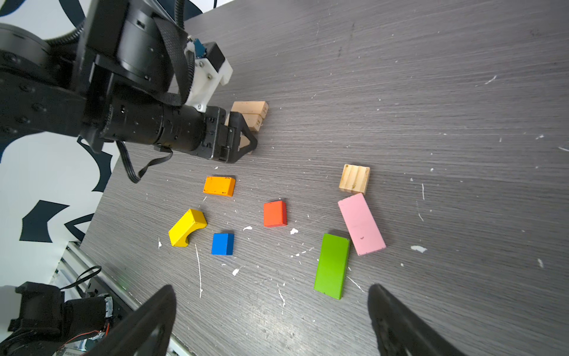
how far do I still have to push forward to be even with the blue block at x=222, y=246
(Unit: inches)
It's 6.3 inches.
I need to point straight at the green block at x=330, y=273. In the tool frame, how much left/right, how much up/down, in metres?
It's 0.066 metres to the right and 0.097 metres down in the gripper's frame.
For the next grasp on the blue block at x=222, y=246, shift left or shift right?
That's left.
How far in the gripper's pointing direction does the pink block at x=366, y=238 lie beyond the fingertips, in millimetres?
100 millimetres or so.
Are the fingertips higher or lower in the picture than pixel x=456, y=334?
The fingertips are higher in the picture.
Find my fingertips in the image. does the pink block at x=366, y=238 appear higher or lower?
In the image, the pink block at x=366, y=238 appears higher than the fingertips.
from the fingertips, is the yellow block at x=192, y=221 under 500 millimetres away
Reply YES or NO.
YES
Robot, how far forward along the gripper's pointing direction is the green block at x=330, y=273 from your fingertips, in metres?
0.089 metres.
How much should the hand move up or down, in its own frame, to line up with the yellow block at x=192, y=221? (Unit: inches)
Go 4.5 inches down.
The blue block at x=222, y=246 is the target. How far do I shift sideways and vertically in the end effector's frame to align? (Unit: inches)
The alignment correction needed for the blue block at x=222, y=246 in the gripper's own frame is 2.8 inches to the left and 5.1 inches down.
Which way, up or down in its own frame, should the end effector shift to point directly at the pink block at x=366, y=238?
For pointing at the pink block at x=366, y=238, the required vertical shift in the gripper's frame is down.
